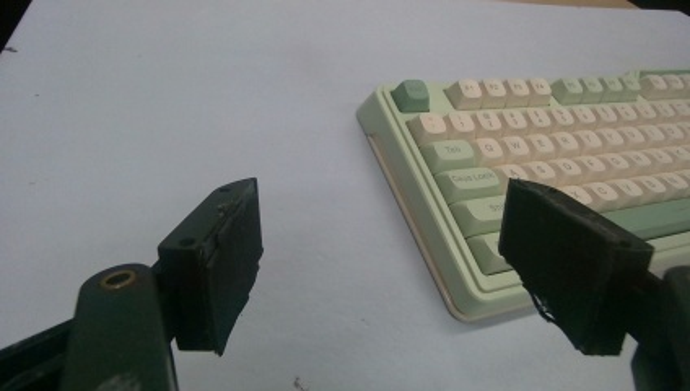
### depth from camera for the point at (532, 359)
155 millimetres

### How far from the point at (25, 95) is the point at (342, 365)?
235 millimetres

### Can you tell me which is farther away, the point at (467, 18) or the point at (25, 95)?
the point at (467, 18)

